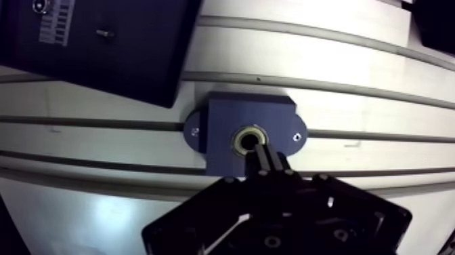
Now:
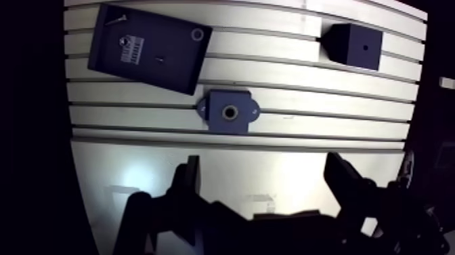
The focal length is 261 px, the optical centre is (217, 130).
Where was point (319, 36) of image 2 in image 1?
[408, 1]
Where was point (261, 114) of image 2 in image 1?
[307, 141]
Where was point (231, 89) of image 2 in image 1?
[252, 91]
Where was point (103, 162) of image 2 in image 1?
[40, 209]
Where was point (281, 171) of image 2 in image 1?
hidden
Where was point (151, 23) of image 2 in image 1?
out of view
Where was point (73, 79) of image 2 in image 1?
out of view
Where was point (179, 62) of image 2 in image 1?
[142, 36]
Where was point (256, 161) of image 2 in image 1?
hidden
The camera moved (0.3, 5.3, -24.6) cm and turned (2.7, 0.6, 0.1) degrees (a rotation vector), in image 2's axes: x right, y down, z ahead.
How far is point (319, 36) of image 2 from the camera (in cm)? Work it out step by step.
Match in image 1: (408, 1)
Lens distortion: too large to triangulate
Estimated depth ~ 44.6 cm
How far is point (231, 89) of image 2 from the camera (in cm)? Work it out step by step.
Match in image 1: (252, 91)
Lens distortion: small
With the camera's turn undone = (252, 91) rotated by (-2.7, -0.6, -0.1) degrees = (249, 103)
Disparity in x = 249 - 231 = 18 px
Pixels from centre = 249 - 217 = 32 px
Depth = (focal length * move right - pixels from centre * move ahead) / disparity = (261 * 0.3 - 32 * (-24.6)) / 18 = (78.3 - (-787.2)) / 18 = 865.5 / 18 = 48.1 cm
